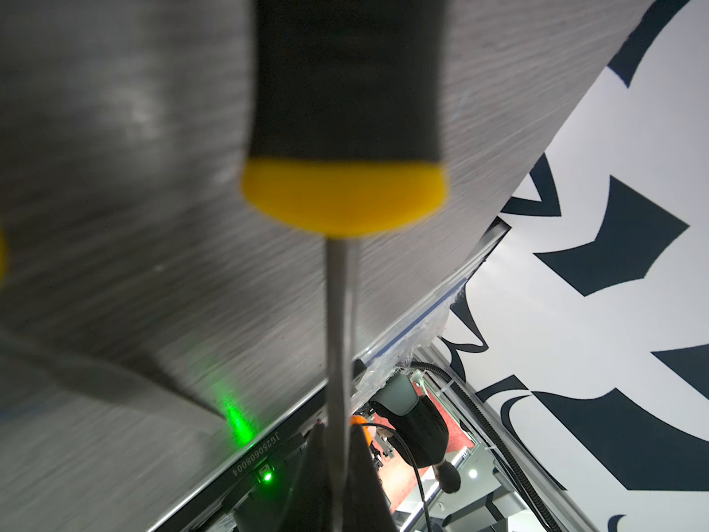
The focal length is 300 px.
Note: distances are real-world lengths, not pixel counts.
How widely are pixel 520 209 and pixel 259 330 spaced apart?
0.321 metres

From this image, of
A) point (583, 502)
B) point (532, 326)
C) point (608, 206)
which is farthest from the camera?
point (583, 502)

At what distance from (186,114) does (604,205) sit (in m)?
0.335

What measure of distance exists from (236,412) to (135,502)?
4.9 cm

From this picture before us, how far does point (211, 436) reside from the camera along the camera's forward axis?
0.126 metres

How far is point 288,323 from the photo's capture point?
0.102 meters

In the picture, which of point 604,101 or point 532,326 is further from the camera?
point 532,326

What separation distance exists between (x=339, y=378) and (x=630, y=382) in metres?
0.387

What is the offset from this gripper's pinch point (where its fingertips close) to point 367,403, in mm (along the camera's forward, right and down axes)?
(285, 19, 112)

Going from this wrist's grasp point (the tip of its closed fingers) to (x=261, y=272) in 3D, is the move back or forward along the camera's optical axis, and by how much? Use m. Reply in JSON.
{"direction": "back", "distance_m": 0.024}

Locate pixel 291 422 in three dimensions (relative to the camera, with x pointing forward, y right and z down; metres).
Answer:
(0.207, -0.045, 0.102)

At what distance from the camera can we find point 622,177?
25.2cm

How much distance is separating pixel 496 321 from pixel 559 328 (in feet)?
0.251

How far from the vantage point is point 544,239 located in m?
0.321

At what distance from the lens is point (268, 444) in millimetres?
199

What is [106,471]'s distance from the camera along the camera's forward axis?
0.084 metres

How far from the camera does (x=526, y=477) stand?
460mm

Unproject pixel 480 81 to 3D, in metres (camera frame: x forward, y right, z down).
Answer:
(0.082, 0.034, -0.046)

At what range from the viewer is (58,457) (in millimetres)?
64

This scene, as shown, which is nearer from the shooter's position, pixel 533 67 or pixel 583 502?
pixel 533 67

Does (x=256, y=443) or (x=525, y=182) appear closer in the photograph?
(x=256, y=443)

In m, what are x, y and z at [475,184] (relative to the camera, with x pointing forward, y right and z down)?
(0.148, 0.058, -0.037)

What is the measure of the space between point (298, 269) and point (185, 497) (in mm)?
171

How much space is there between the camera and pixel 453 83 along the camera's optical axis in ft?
0.241

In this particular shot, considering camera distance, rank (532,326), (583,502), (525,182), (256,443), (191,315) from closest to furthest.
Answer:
(191,315) < (256,443) < (525,182) < (532,326) < (583,502)

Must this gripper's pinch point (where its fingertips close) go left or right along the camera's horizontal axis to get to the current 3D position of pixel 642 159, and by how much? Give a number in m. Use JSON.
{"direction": "right", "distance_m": 0.225}

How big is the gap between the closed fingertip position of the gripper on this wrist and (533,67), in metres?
0.128
